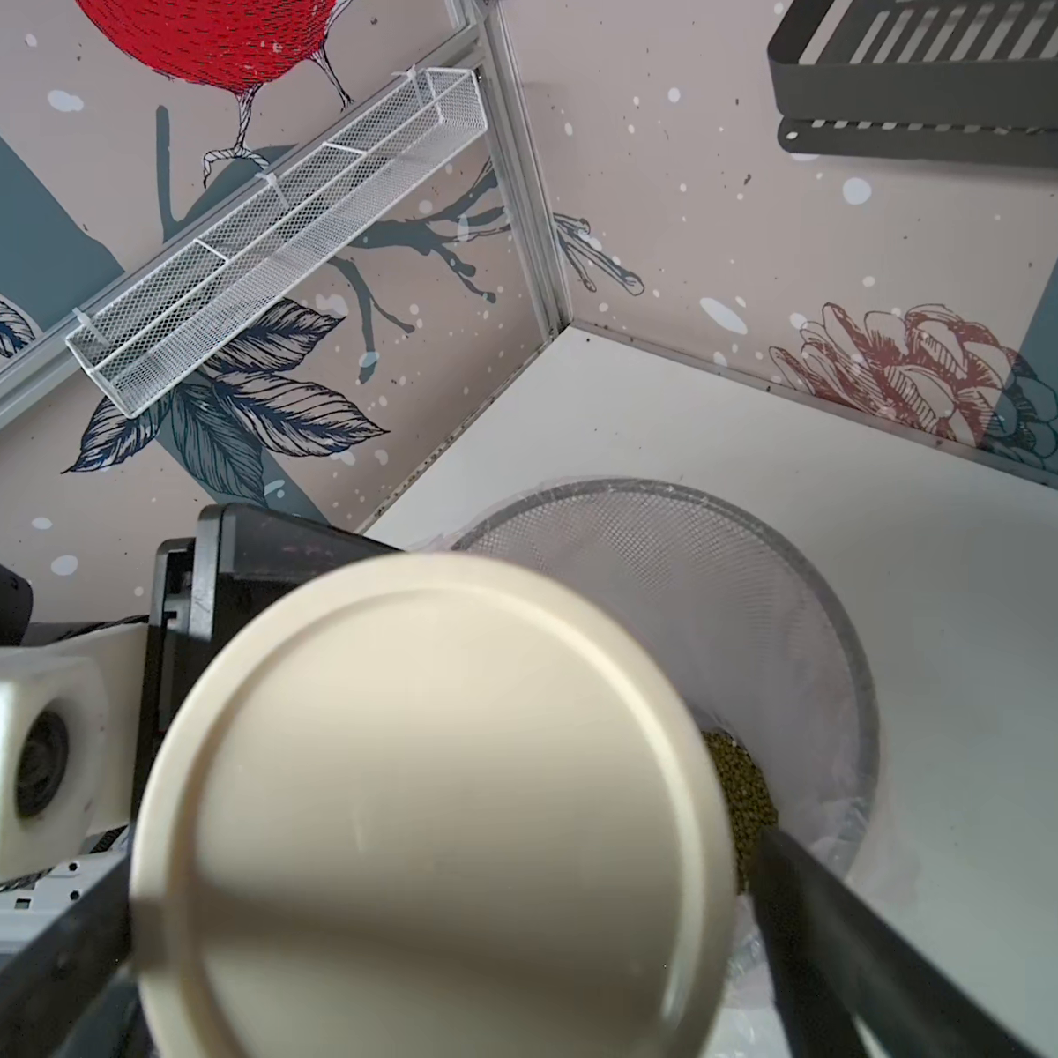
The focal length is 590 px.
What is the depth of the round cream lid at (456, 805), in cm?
8.1
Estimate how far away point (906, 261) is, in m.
0.535
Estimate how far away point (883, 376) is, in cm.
61.9
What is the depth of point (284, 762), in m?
0.084
